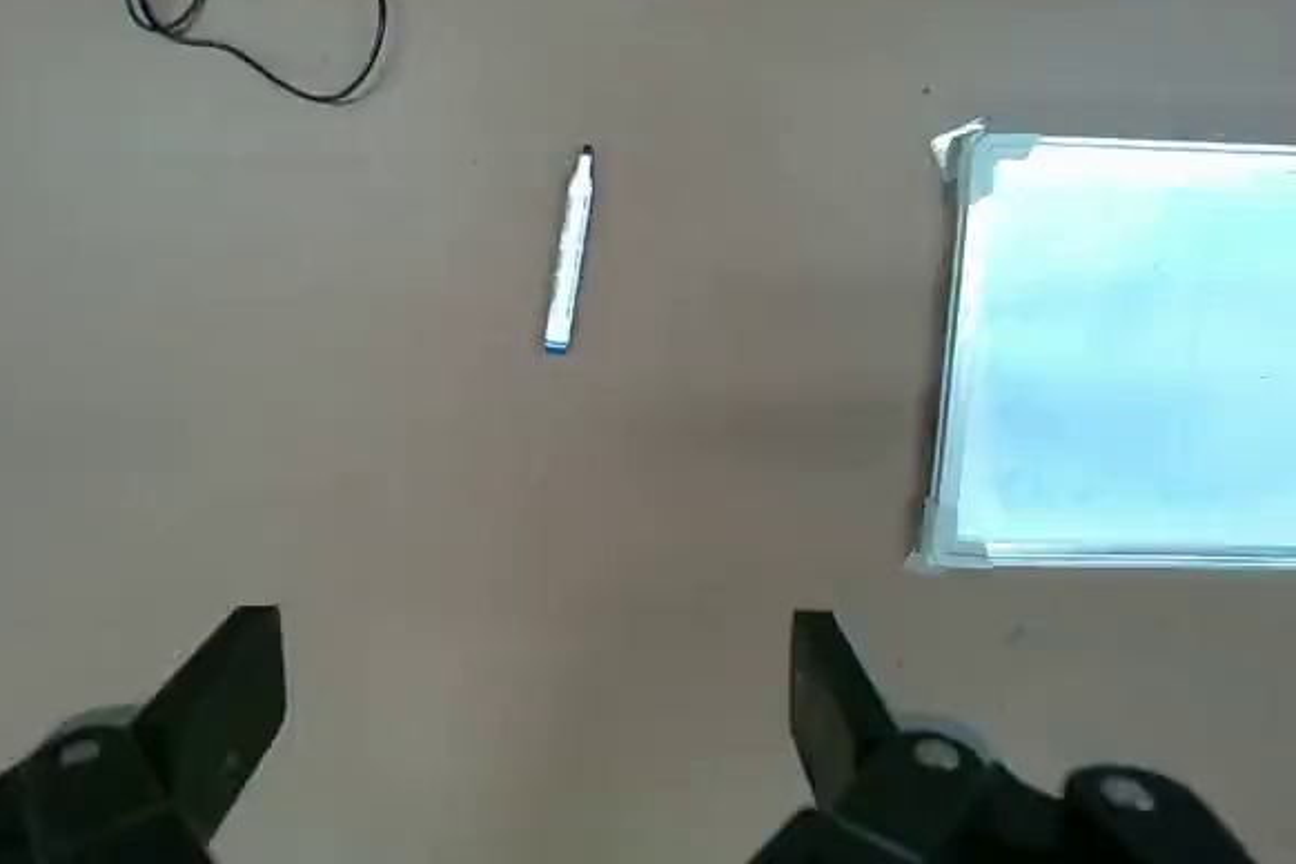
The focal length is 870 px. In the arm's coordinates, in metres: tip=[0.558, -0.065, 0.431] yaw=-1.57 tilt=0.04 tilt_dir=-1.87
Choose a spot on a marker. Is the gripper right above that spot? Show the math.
Marker: pixel (573, 252)
Where the gripper would land: (563, 331)
Offset right in the image ~ 0.006 m
Offset up in the image ~ 0.052 m
Image right, in the arm's axes = (cos(yaw), sin(yaw)) = (cos(-1.57), sin(-1.57)) = (0.001, -1.000)
Image up, in the arm's axes = (-sin(yaw), cos(yaw)) = (1.000, 0.001)
Move = offset right * image right + offset up * image up = 0.006 * (0.001, -1.000) + 0.052 * (1.000, 0.001) = (0.052, -0.006) m
Goal = tip + move = (0.558, -0.065) + (0.052, -0.006) = (0.610, -0.071) m
Distance to move = sqrt(0.052**2 + (-0.006)**2) = 0.052 m
Lined up (within 0.02 m)? 0.052 >= 0.02, so no
